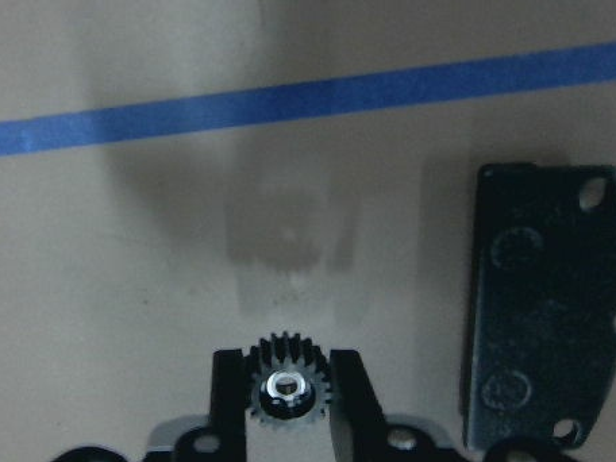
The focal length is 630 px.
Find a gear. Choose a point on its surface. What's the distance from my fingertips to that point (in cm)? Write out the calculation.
Where the fingertips would meet: at (285, 389), depth ≈ 16.0 cm
Gear: at (289, 370), depth ≈ 14.6 cm
Forward = object depth − fingertip depth = 14.6 − 16.0 = -1.4 cm
Right of the fingertips ≈ 0.0 cm
Down from the fingertips ≈ -0.9 cm
Total distance = √(forward² + right² + down²) = √((-1.4)² + 0.0² + (-0.9)²) = 1.7 cm
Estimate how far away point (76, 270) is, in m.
0.189
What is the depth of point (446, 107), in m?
0.166
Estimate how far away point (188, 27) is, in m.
0.164
